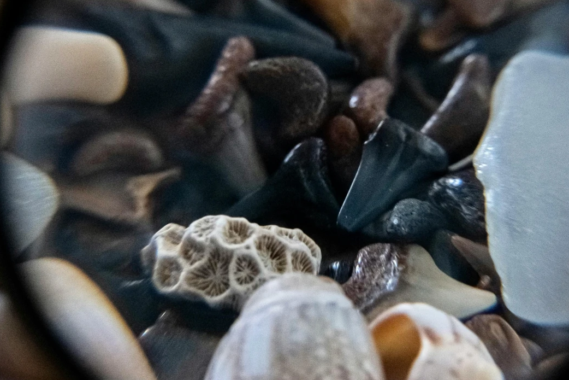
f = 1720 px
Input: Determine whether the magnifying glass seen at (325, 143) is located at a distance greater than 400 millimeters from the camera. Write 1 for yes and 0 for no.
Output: 0
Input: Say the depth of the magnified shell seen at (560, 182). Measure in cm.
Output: It's 16.8 centimeters away.
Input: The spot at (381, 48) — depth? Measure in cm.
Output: It's 17.8 centimeters away.
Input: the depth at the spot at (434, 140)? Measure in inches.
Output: 7.0 inches, roughly.
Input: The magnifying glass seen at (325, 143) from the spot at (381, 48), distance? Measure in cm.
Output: About 1.2 centimeters apart.
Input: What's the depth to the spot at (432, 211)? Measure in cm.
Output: The camera is 18.0 centimeters from the spot at (432, 211).
